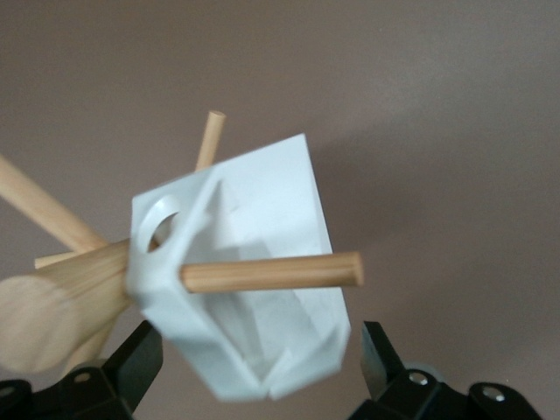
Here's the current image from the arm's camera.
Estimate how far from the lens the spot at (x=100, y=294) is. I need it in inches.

Approx. 3.8 in.

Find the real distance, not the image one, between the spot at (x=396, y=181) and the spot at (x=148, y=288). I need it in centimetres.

Approx. 33.1 cm.

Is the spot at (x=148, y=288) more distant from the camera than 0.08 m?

Yes.

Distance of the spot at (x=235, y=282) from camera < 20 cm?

Yes.

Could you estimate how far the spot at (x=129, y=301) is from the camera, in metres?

Approx. 0.115 m.

